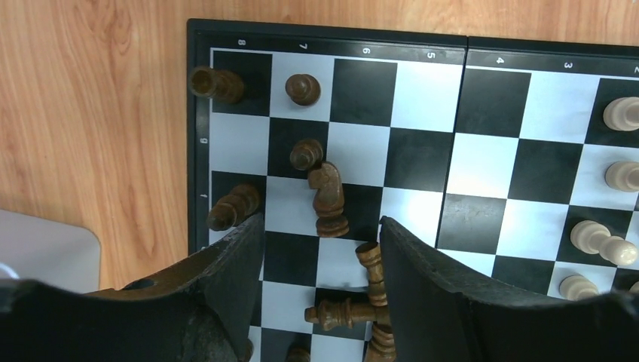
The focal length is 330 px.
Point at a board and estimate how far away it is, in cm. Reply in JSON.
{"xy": [454, 121], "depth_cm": 16.4}
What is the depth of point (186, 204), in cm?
20.4
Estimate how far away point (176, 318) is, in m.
0.057
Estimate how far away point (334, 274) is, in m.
0.187
